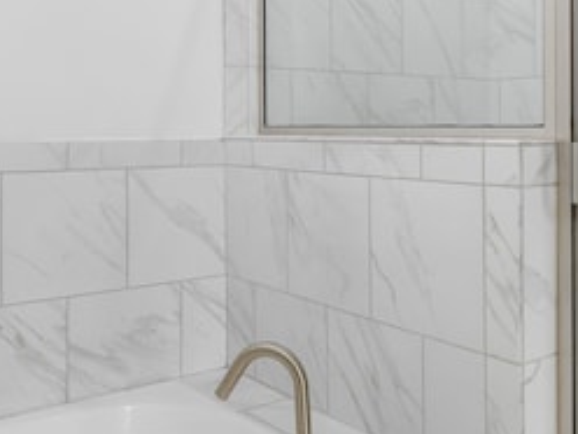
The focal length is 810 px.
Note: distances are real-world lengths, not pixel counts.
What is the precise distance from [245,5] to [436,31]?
642 mm

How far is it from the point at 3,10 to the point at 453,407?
48.2 inches

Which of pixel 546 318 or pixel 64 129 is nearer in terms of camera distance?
pixel 546 318

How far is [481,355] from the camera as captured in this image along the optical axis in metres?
1.44

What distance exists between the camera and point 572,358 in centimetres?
141

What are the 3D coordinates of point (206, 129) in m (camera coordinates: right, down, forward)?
(-0.21, -0.22, 2.04)

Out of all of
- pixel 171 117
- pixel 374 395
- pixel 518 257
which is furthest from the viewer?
pixel 171 117

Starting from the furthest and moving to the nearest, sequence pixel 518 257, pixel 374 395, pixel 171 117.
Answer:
1. pixel 171 117
2. pixel 374 395
3. pixel 518 257

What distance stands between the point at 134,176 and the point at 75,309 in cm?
33

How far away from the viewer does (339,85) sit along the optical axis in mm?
1834

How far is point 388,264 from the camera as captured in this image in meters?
1.60

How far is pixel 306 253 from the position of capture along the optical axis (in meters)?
1.81

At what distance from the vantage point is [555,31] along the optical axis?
1.34m

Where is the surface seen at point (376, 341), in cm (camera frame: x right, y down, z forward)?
(18, 24, 165)

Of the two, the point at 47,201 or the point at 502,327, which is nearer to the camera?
the point at 502,327

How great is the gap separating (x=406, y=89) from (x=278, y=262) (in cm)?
51

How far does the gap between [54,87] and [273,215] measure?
577mm

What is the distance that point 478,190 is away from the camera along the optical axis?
1.40 meters

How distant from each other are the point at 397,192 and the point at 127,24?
0.80 m

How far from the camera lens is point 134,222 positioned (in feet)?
6.34

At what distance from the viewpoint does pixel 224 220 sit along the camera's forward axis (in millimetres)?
2082

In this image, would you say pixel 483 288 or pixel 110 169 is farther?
pixel 110 169

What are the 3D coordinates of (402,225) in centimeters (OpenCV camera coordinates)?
(22, 1, 156)
